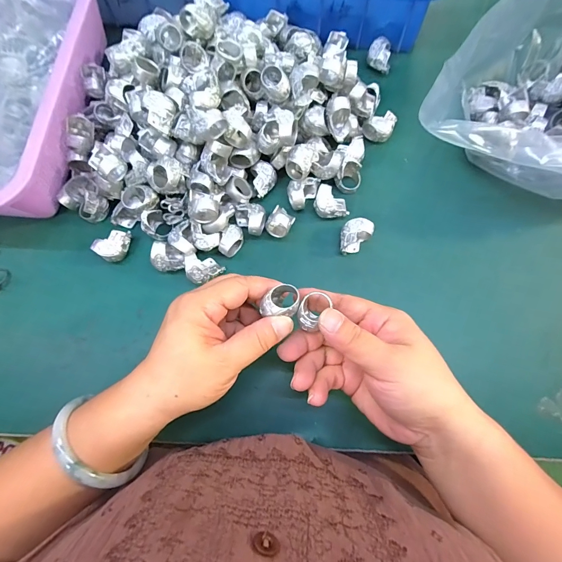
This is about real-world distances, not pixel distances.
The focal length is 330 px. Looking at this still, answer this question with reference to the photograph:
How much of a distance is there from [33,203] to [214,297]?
8.06 inches

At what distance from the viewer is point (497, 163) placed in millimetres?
321

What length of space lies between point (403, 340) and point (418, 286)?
12.0 cm

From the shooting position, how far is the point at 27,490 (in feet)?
0.68

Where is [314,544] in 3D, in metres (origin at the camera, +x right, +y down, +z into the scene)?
(0.016, 0.129, 0.163)

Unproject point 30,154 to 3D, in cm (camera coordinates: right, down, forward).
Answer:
(-20.3, -10.3, 26.9)

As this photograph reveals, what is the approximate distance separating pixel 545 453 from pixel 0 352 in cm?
48.0

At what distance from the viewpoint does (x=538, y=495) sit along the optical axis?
204mm

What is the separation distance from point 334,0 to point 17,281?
43.4 cm

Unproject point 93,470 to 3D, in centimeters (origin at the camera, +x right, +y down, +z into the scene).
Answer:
(-11.8, 11.9, 21.0)

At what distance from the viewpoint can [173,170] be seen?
0.29m

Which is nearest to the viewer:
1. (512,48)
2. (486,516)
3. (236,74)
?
(486,516)

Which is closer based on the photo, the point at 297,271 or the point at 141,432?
the point at 141,432

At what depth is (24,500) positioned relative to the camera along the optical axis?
206mm

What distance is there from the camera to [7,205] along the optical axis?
261 millimetres

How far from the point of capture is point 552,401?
0.919ft

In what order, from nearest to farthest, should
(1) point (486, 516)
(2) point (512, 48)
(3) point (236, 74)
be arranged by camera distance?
1. (1) point (486, 516)
2. (3) point (236, 74)
3. (2) point (512, 48)

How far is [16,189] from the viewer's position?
0.857 ft

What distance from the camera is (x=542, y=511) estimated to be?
0.662 feet

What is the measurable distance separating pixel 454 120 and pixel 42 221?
1.432 ft

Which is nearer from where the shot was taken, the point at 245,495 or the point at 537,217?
the point at 245,495

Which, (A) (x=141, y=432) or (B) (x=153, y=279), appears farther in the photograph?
(B) (x=153, y=279)

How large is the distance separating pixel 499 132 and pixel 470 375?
22.5 centimetres
